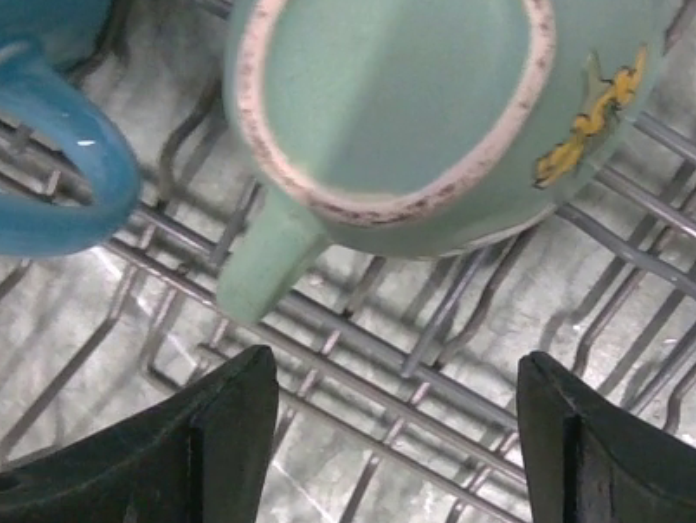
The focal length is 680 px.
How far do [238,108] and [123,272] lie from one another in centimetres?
11.2

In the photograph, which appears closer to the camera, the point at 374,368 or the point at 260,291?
the point at 260,291

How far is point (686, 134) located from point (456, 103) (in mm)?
92

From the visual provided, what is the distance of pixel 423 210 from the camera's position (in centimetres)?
10.3

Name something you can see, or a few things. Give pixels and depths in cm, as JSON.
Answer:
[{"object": "teal cup", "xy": [411, 64], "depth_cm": 9.6}]

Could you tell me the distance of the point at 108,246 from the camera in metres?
0.19

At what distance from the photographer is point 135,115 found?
0.19m

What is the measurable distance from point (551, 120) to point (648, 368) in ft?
0.35

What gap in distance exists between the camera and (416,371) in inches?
7.48

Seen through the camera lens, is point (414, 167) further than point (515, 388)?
No

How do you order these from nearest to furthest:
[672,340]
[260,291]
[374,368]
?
[260,291]
[672,340]
[374,368]

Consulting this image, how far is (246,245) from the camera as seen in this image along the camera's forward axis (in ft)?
0.43

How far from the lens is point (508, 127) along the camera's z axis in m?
0.10

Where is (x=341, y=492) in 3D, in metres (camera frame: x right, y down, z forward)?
(-0.002, 0.073, 0.214)

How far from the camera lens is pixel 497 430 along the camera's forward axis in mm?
195

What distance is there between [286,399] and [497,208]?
111 millimetres

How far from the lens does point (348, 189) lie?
0.342ft

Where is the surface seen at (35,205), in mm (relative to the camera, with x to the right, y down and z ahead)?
(-56, -10, 130)
